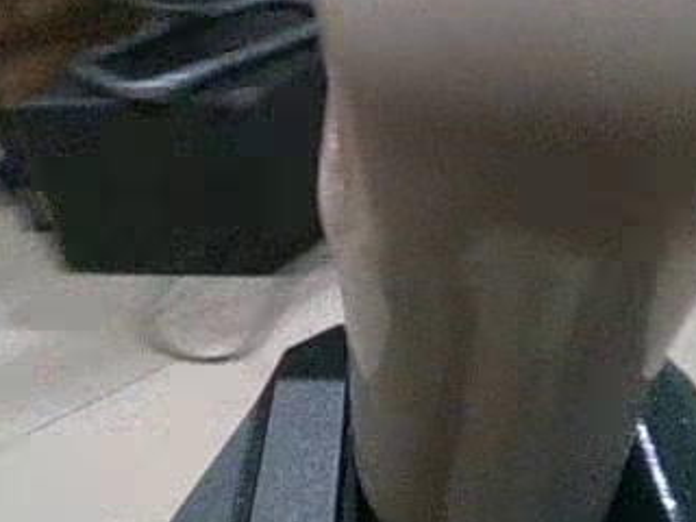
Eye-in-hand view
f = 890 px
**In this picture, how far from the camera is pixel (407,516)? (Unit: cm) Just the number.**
6.5

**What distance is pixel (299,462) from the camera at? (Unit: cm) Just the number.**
6.7

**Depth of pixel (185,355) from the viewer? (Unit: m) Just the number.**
1.173

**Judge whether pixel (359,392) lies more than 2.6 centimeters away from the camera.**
yes

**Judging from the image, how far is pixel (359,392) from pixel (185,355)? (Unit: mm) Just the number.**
1136

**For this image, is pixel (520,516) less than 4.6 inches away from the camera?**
yes

